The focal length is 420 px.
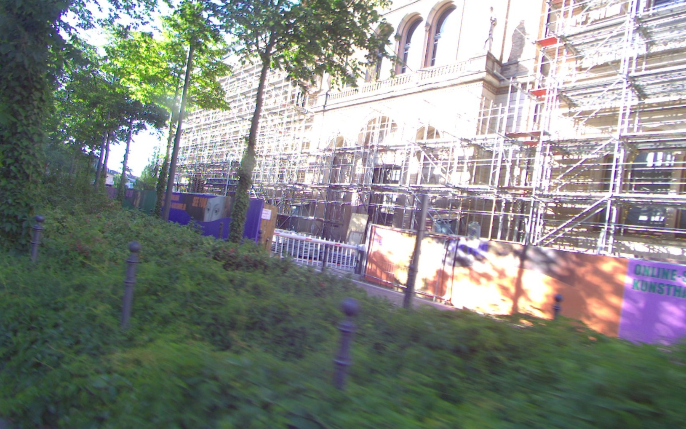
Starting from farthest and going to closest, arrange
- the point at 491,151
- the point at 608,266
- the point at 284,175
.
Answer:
the point at 284,175, the point at 491,151, the point at 608,266

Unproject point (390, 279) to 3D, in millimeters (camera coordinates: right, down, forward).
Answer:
(1674, 2184, 14468)

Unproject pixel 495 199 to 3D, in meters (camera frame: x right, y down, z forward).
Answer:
(5.91, -0.55, 15.87)

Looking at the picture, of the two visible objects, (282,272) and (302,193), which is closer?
(282,272)

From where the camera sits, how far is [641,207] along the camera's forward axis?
15110 millimetres

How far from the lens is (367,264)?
15.4 metres

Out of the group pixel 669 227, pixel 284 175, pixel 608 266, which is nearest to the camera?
pixel 608 266

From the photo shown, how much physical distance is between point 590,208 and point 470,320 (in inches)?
295

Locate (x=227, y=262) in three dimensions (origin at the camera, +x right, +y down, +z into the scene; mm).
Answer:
(-1874, 749, 6802)

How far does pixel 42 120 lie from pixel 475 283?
10448 millimetres

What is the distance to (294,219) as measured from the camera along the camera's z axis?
1114 inches

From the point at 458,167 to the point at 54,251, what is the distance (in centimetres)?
1691

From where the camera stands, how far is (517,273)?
11.0 meters

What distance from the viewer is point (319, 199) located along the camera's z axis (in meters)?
28.0

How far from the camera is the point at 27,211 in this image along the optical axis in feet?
18.7

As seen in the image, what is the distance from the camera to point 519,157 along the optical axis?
18.7 metres

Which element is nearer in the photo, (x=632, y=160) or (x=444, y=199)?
(x=632, y=160)

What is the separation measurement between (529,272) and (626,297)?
7.34ft

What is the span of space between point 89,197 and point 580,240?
21.0 m

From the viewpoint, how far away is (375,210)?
2287 centimetres

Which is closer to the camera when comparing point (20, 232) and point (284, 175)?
point (20, 232)

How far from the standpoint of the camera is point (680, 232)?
509 inches

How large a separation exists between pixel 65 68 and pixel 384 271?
10899mm
